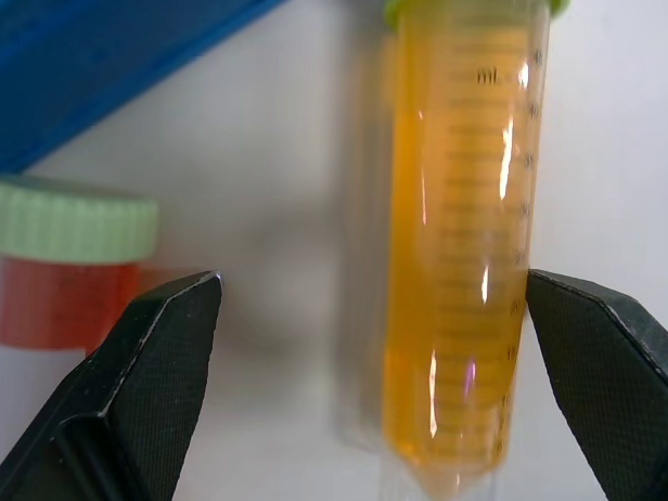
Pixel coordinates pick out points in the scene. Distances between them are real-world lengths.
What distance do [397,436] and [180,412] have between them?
5.2 cm

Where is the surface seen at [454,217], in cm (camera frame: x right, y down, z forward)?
(2.4, -0.7, 8.6)

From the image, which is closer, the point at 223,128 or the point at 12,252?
the point at 12,252

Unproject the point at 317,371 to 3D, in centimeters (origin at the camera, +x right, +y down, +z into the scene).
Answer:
(-0.4, 3.2, 11.4)

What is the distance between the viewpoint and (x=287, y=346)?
11.3cm

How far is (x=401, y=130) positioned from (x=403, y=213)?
0.69 inches

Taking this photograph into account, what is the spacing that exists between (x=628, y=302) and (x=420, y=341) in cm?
3.9

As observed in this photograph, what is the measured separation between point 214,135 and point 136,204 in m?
0.03

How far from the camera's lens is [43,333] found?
0.09 m

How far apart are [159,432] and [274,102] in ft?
0.26

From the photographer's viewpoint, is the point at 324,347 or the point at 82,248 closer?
the point at 82,248

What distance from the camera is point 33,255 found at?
83mm

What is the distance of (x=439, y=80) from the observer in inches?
3.38

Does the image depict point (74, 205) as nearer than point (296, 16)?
Yes

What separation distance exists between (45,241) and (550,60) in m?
0.12

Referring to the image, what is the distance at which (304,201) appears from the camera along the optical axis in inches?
4.34

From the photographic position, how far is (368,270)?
11.1 cm

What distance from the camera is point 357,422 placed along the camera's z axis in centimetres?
11.5

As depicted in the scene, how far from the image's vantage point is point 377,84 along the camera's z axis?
0.350 ft

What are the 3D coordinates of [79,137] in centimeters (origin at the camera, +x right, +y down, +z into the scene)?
(-6.7, -3.0, 11.2)

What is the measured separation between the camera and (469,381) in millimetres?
90
